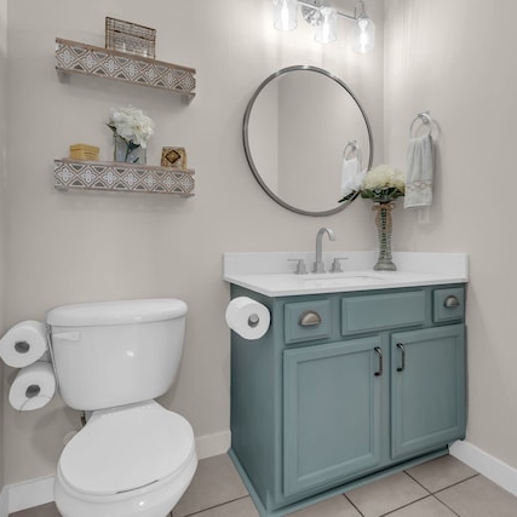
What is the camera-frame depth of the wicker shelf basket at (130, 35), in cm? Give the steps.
Edge pixels: (104, 31), (156, 42)
True span across the line of sight ≈ 21.1 cm
Span in the image = √((156 − 104)² + (42 − 31)²) = 53 px
Focal length ≈ 380 px
Depth = focal length × true span / span in the image = 380 × 21.1 / 53 = 151.3 cm
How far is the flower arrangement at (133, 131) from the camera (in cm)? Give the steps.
Edge pixels: (130, 106), (130, 163)
True span across the line of sight ≈ 22.3 cm
Span in the image = 163 − 106 = 57 px
Depth = focal length × true span / span in the image = 380 × 22.3 / 57 = 148.7 cm
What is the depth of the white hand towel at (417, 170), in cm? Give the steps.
Edge pixels: (423, 135), (417, 207)
True span across the line of sight ≈ 36.2 cm
Span in the image = √((423 − 417)² + (207 − 135)²) = 72 px
Depth = focal length × true span / span in the image = 380 × 36.2 / 72 = 191.1 cm
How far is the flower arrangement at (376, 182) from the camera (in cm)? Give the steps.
Edge pixels: (343, 194), (403, 196)
True span across the line of sight ≈ 31.5 cm
Span in the image = √((403 − 343)² + (196 − 194)²) = 60 px
Depth = focal length × true span / span in the image = 380 × 31.5 / 60 = 199.5 cm
